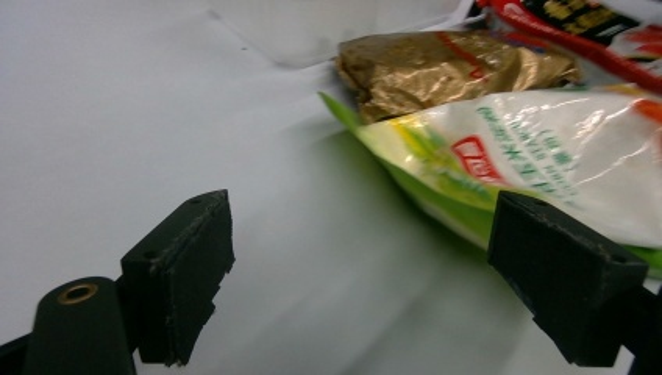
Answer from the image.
Can you tell how far the brown packet near 445,66 is from the camera (millimetres)? 214 mm
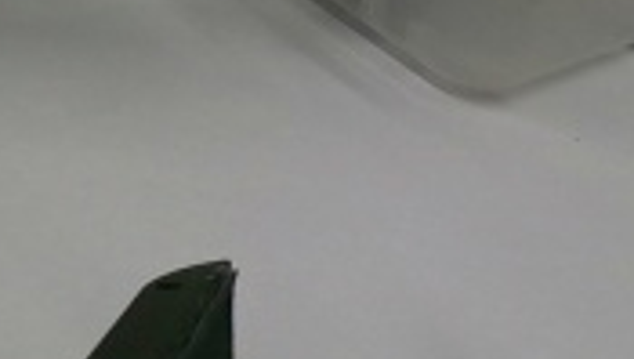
Can you tell how far the bin near 574,12 is from the camera (millimetres)? 271 mm
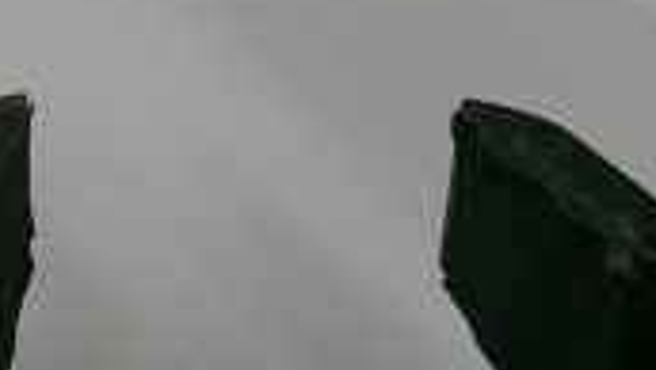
Can you tell how far the spot at 131,20 is from the camera (millimetres)? 218 mm
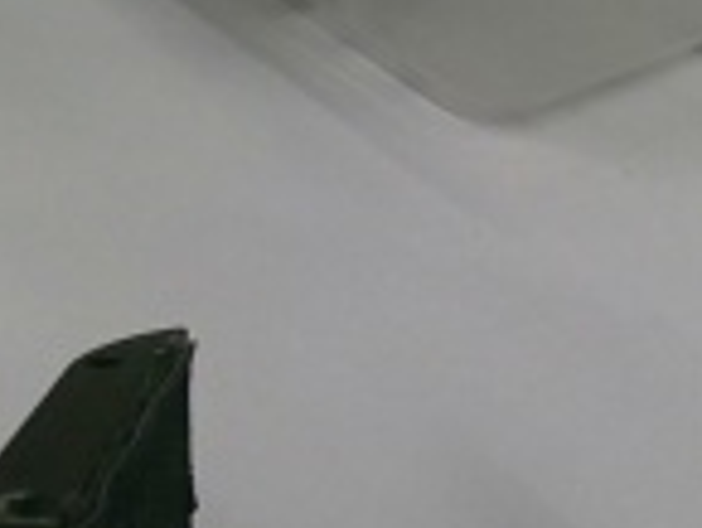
Can you tell how far the spot at 394,108 is from the camera (millimetres)? 280 mm
